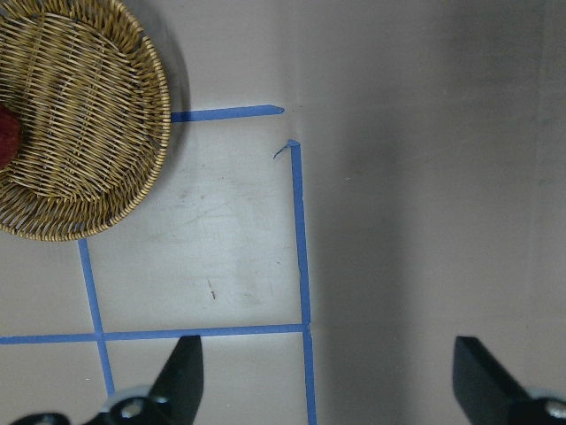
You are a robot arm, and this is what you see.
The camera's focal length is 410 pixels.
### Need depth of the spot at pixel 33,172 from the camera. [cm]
Around 41.5 cm.

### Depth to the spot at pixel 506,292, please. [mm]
Roughly 434 mm.

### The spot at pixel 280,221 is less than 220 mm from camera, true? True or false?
False.

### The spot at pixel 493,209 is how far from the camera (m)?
Somewhere near 0.415 m.

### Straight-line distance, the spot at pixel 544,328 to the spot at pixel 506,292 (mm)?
They're about 62 mm apart.

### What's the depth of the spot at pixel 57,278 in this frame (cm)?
The camera is 44.7 cm from the spot at pixel 57,278.

